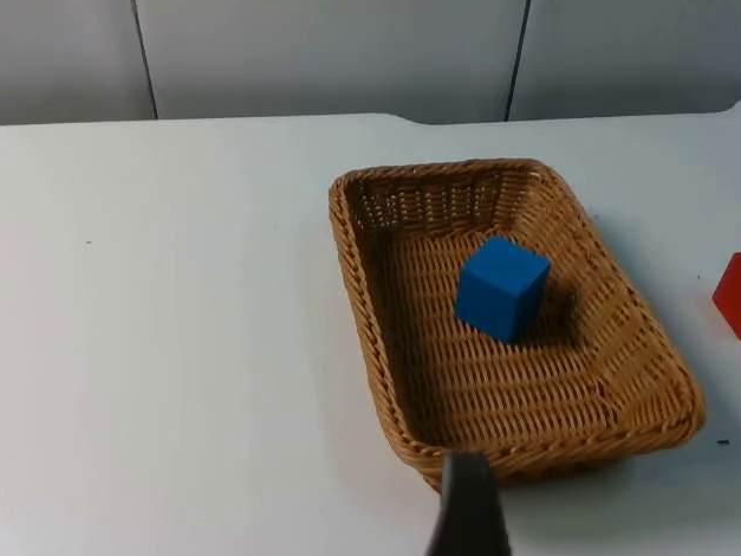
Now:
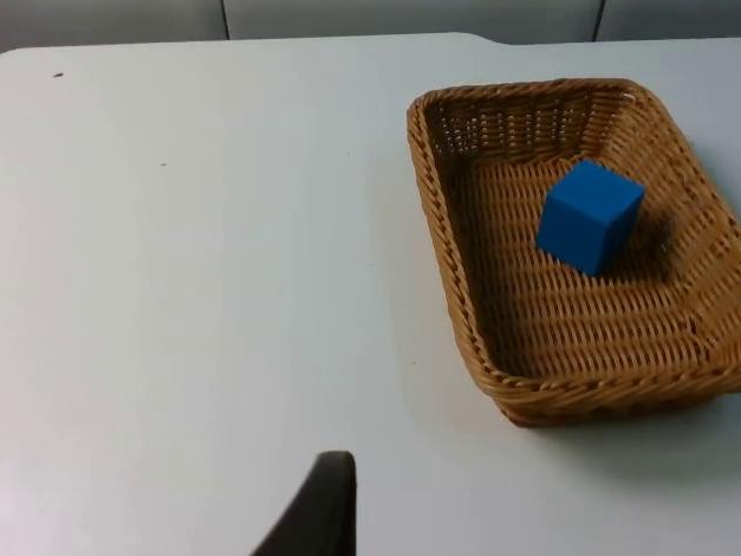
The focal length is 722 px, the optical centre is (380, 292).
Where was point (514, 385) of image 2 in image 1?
[432, 454]
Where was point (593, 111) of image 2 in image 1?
[503, 189]
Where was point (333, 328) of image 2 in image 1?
[259, 403]
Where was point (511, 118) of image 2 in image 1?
[428, 196]
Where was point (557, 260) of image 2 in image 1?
[474, 329]
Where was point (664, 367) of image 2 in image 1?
[576, 430]
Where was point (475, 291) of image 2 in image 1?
[397, 362]
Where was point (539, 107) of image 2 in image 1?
[453, 185]
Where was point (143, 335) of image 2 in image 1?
[63, 417]
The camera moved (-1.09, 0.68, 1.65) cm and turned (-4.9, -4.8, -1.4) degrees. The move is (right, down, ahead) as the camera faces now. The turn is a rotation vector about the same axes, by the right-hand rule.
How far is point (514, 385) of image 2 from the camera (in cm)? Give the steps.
Match in image 1: (432, 454)
Lens distortion: small
Without the rotation = (432, 454) rotated by (4.9, 4.8, 1.4) degrees = (489, 393)
Shift in x = 489 - 514 = -25 px
Pixels from centre = 489 - 380 = 109 px
Depth = (focal length × move right - pixels from centre × move ahead) / shift = (722 × (-1.09) - 109 × 1.65) / (-25) = (-786.98 - 179.85) / (-25) = -966.83 / (-25) = 38.7 cm
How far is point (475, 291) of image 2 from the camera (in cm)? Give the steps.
Match in image 1: (397, 362)
Lens distortion: small
Without the rotation = (397, 362) rotated by (4.9, 4.8, 1.4) degrees = (457, 301)
Shift in x = 457 - 475 = -18 px
Pixels from centre = 457 - 380 = 77 px
Depth = (focal length × move right - pixels from centre × move ahead) / shift = (722 × (-1.09) - 77 × 1.65) / (-18) = (-786.98 - 127.05) / (-18) = -914.03 / (-18) = 50.8 cm
